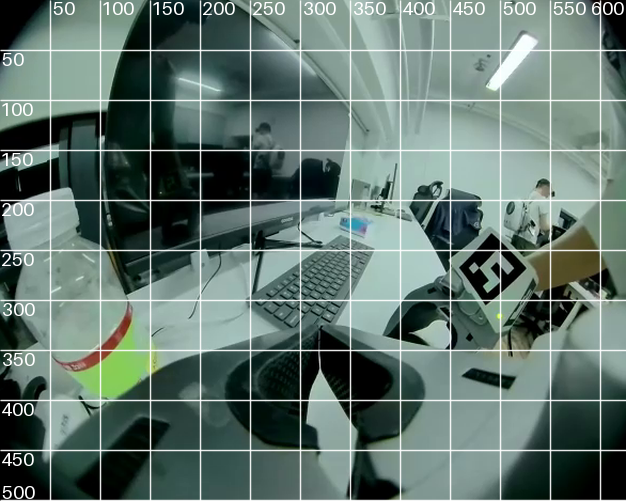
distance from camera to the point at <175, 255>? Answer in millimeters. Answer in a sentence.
In this image, the depth of the point at <175, 255> is roughly 176 mm.
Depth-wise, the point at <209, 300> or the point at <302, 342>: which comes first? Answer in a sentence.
Of the point at <302, 342> and the point at <209, 300>, the one nearer the lens is the point at <302, 342>.
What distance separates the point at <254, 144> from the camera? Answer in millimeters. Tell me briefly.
The depth of the point at <254, 144> is 224 mm.
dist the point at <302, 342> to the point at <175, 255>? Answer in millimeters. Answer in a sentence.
In the real scene, the point at <302, 342> and the point at <175, 255> are separated by 201 mm, point to point.
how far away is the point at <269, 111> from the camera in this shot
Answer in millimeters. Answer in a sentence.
The camera sees the point at <269, 111> at a depth of 216 mm.
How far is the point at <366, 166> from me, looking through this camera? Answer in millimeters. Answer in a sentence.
The point at <366, 166> appears at a camera distance of 2125 mm.
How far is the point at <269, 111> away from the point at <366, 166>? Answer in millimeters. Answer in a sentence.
The estimated distance from the point at <366, 166> to the point at <269, 111> is 2318 mm.
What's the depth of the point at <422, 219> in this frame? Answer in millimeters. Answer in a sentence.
The distance from the camera to the point at <422, 219> is 1329 mm.
